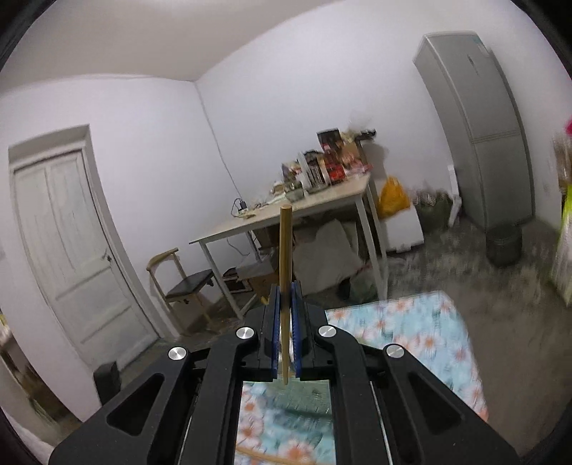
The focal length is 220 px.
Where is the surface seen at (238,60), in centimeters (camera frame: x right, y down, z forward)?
(-56.3, -223.8, 209.0)

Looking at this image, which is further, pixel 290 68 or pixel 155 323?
pixel 290 68

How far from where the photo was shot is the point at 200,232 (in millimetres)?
2148

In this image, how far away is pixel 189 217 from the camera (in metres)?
2.076

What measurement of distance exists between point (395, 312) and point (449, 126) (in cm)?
187.4

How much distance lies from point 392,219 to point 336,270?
638mm

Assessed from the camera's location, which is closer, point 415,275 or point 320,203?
point 320,203

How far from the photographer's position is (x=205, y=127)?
249.7cm

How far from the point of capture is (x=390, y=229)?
164.8 cm

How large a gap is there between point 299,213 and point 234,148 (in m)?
1.902

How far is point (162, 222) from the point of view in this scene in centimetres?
178.9

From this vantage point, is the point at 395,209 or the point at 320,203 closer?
the point at 320,203

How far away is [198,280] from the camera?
63.82 inches

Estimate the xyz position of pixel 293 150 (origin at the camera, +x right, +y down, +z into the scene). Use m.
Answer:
(0.108, -0.931, 2.266)

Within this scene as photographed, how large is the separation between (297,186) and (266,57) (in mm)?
1883

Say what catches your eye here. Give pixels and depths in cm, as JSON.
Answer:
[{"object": "wooden chopstick", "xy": [285, 250], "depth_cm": 10.3}]

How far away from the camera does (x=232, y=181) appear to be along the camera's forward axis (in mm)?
2738

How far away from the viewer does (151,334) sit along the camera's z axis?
5.440 ft
